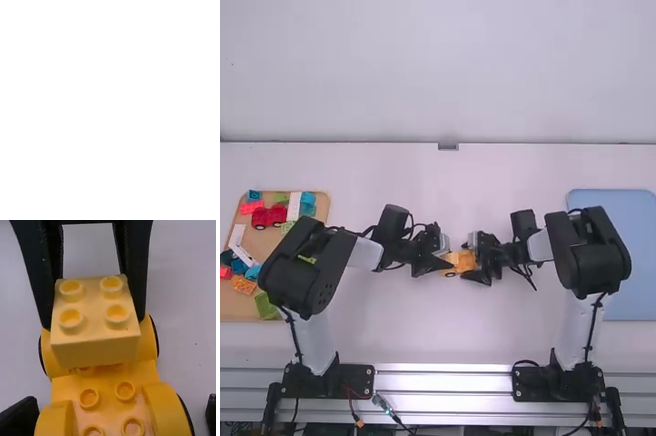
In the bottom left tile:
[request] The pale yellow block seen at (95, 315): nearer than 5 inches to the end effector's fingertips? (yes/no)
[reply] Yes
